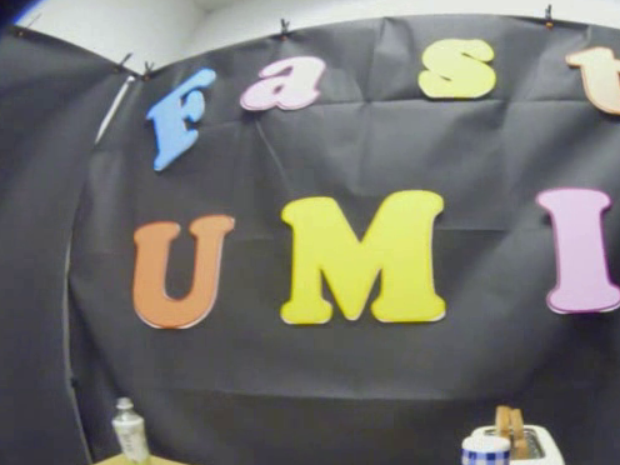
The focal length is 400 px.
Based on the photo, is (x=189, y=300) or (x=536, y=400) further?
(x=189, y=300)

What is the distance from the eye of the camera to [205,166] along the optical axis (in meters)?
1.027

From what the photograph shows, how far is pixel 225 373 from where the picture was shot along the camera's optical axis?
0.847 metres

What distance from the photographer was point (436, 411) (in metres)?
0.669

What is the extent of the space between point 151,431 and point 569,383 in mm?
1020

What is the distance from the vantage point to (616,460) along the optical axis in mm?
489

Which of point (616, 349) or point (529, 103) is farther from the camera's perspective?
point (529, 103)

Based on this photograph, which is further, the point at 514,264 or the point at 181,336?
the point at 181,336

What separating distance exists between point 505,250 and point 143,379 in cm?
93.9

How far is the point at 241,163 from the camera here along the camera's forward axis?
0.990m

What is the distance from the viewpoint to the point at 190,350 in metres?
0.892

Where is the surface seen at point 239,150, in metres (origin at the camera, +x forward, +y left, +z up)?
(1.006, 0.197, 0.241)

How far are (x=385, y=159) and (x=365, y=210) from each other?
14.1 cm

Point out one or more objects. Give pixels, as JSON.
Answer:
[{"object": "green-and-white tube", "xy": [134, 446]}]

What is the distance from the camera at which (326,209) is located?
2.878 ft

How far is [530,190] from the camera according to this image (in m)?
0.746

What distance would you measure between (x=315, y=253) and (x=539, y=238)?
1.511 feet

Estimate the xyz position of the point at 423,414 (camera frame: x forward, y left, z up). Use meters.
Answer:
(0.677, -0.201, -0.398)
